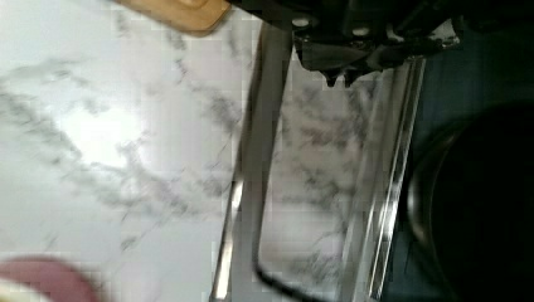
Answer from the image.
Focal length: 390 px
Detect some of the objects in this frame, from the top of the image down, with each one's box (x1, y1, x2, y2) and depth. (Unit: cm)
black stove: [383, 28, 534, 302]; 34.5 cm
black pot: [408, 102, 534, 301]; 31.9 cm
pink bowl: [0, 257, 98, 302]; 26.6 cm

